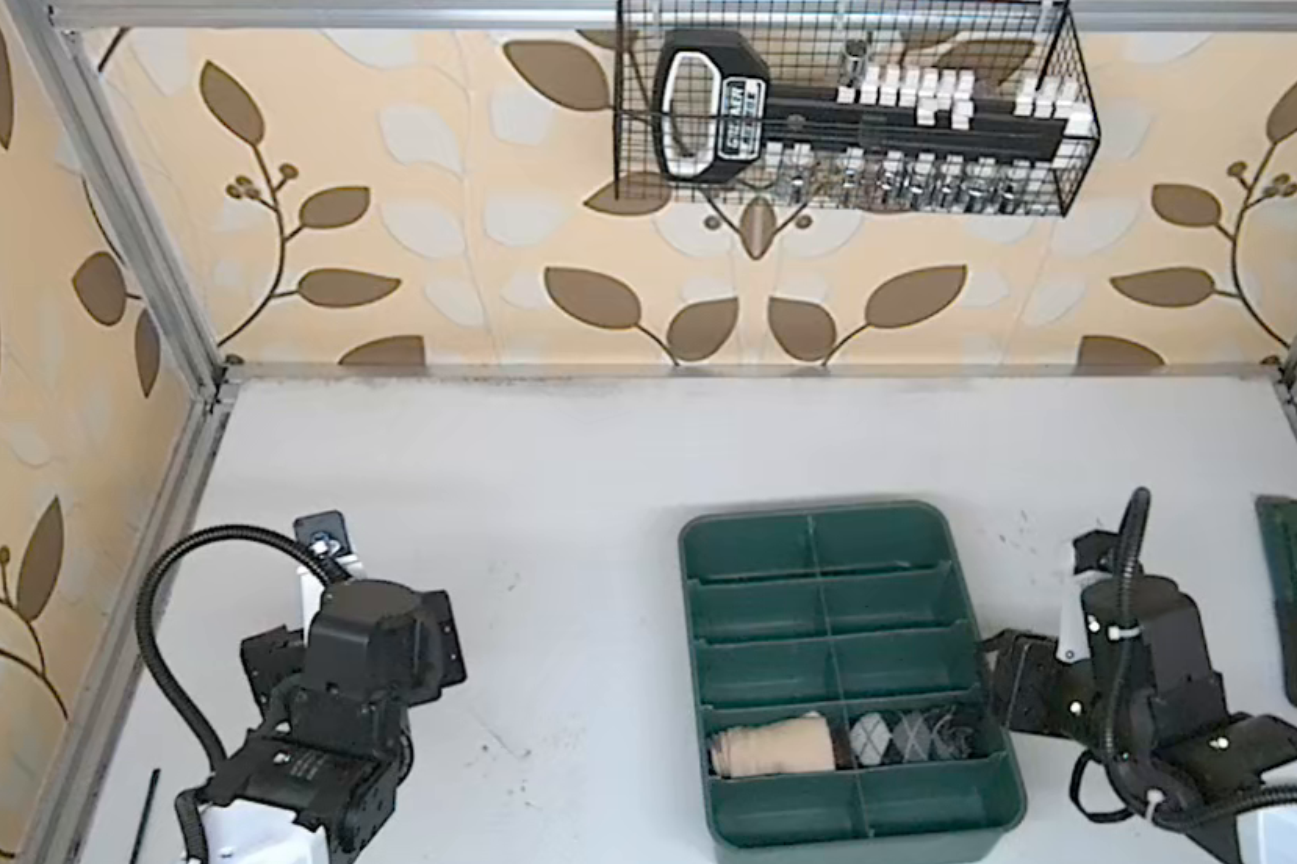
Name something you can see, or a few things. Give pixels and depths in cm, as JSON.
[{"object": "black socket set holder", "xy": [718, 108], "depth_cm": 84.9}, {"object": "green handled tool", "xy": [1285, 528], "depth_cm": 107.3}]
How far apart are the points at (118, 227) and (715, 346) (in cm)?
60.0
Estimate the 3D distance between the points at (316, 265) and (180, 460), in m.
0.261
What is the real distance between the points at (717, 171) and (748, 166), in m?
0.024
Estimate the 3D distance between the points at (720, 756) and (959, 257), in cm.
57.4
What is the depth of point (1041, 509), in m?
1.105
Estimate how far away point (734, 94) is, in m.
0.836
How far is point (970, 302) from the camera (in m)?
1.183
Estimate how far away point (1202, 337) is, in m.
1.232
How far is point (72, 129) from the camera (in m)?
1.005
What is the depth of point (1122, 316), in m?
1.194
